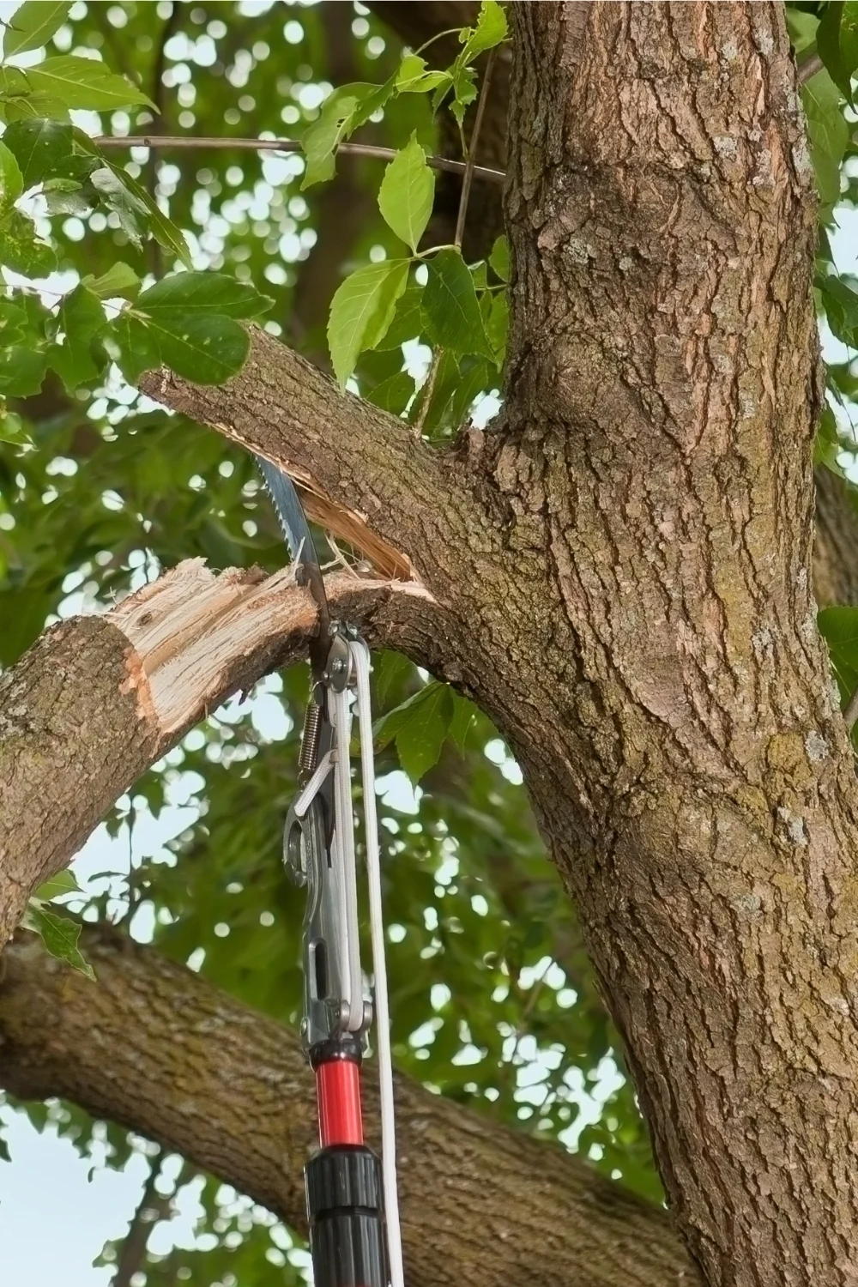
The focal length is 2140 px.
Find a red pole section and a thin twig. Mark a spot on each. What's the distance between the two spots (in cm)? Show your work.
Red pole section: pixel (339, 1103), depth ~ 128.8 cm
Thin twig: pixel (286, 146), depth ~ 157.5 cm
Gap across the image ~ 64.5 cm
Depth gap = 157.5 - 128.8 = 28.7 cm
Straight-line distance = sqrt(gap across the image**2 + depth gap**2) = sqrt(64.5**2 + 28.7**2) = 70.6 cm
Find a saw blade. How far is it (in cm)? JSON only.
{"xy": [300, 546], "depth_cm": 142.1}
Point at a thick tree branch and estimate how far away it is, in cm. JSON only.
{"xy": [337, 458], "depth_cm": 144.4}
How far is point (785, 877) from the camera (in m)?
1.462
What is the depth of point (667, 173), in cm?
143.3
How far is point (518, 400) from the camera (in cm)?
150.4
